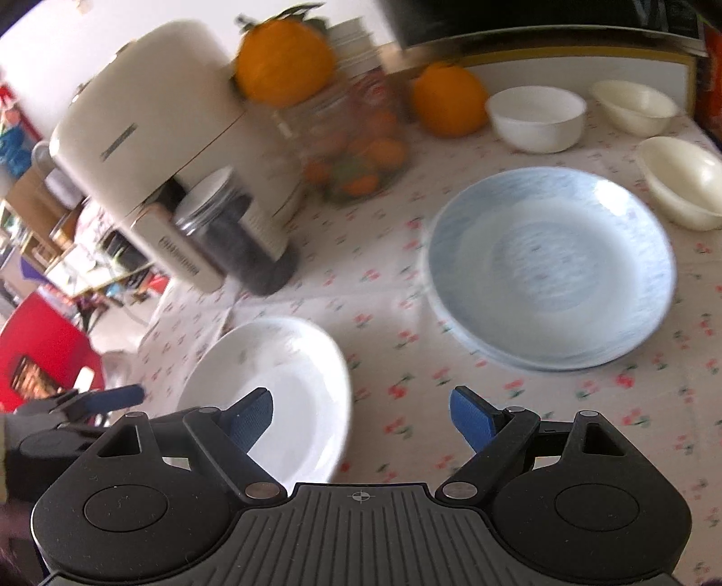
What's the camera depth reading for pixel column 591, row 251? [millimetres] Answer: 203
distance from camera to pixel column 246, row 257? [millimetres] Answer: 290
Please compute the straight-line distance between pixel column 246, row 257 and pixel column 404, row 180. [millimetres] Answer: 181
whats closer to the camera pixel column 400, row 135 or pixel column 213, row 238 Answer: pixel column 213, row 238
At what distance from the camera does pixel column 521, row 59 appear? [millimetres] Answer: 316
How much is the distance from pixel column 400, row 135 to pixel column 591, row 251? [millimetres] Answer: 236
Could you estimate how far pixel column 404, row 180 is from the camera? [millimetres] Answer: 337
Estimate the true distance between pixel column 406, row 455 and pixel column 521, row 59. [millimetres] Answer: 477
